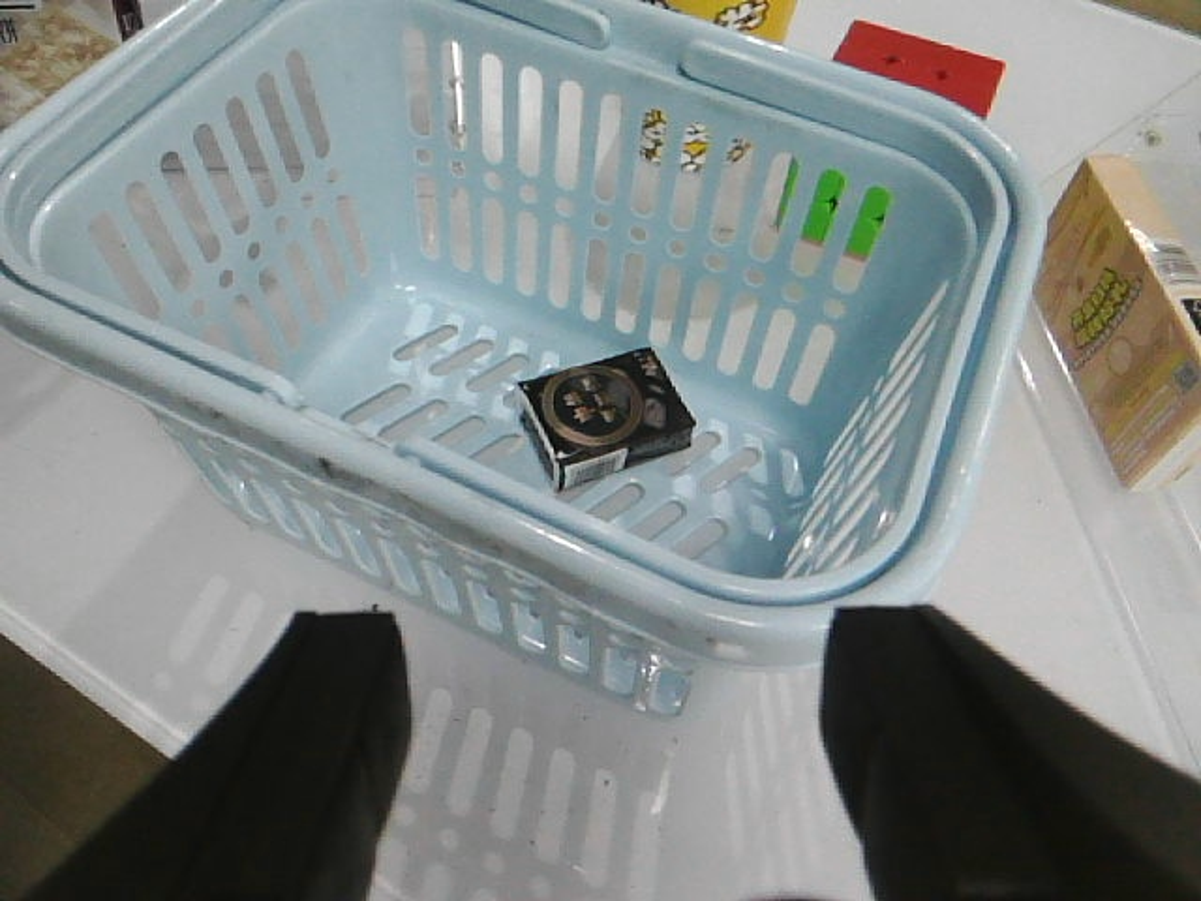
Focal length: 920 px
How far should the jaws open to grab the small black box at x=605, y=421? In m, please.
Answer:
My estimate is 0.074 m.
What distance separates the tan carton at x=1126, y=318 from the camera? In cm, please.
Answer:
45.3 cm, roughly.
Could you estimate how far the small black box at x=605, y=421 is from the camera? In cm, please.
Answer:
The camera is 43.7 cm from the small black box at x=605, y=421.
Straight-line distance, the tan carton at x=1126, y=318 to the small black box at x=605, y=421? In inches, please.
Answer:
Approximately 10.2 in.
